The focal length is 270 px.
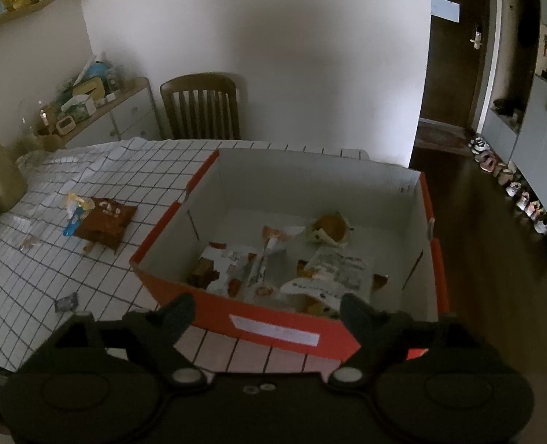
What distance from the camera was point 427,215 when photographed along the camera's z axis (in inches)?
9.85

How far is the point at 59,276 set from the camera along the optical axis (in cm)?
34.6

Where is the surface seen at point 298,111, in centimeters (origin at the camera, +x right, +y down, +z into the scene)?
(11.2, -49.0, 113.1)

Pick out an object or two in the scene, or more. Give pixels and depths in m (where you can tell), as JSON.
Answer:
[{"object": "wooden chair", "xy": [201, 105], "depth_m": 1.166}, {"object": "brown snack bag", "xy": [104, 222], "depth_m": 0.372}, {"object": "blue packet", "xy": [73, 222]}]

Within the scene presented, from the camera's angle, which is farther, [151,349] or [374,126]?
[374,126]

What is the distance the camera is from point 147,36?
3.143ft

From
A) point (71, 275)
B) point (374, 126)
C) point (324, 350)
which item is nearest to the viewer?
point (324, 350)

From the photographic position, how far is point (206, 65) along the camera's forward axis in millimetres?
1051

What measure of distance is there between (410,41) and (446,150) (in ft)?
5.045

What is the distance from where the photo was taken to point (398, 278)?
30.8cm

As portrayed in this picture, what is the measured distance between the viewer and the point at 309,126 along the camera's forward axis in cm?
117.2

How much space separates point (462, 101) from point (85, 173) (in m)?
3.015

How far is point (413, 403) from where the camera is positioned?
4.1 centimetres

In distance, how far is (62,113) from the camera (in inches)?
31.82

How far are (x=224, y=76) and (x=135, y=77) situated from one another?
542 mm

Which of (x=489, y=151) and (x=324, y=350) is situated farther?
(x=489, y=151)

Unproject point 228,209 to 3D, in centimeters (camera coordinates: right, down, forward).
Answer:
(-7.0, -2.0, 41.7)

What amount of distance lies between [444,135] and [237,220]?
8.327 ft
